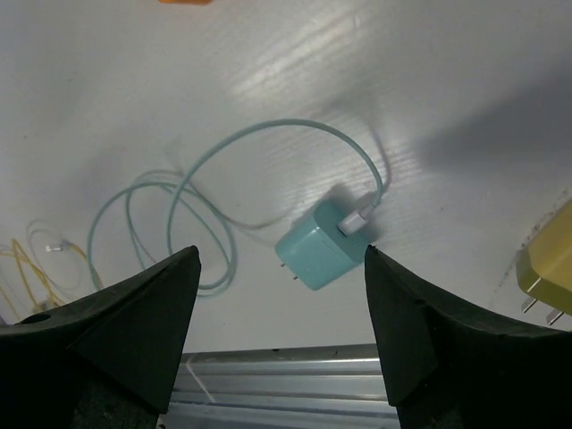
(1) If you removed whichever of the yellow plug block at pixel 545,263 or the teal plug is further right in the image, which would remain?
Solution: the teal plug
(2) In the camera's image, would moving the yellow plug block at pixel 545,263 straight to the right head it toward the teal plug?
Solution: no
